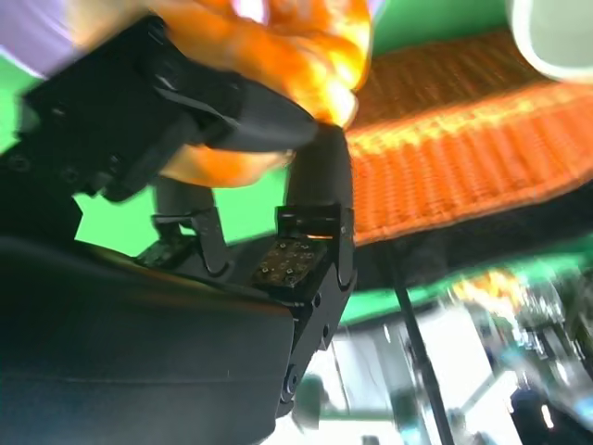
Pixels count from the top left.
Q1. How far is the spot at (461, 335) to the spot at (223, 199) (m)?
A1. 1.848 m

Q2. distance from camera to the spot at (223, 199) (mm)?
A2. 394 mm

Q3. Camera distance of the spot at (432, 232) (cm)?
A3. 84.8 cm

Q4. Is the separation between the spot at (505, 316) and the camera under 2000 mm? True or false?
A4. True

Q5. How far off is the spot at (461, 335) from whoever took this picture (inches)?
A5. 73.6 in

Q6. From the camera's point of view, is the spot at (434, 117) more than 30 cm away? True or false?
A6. False

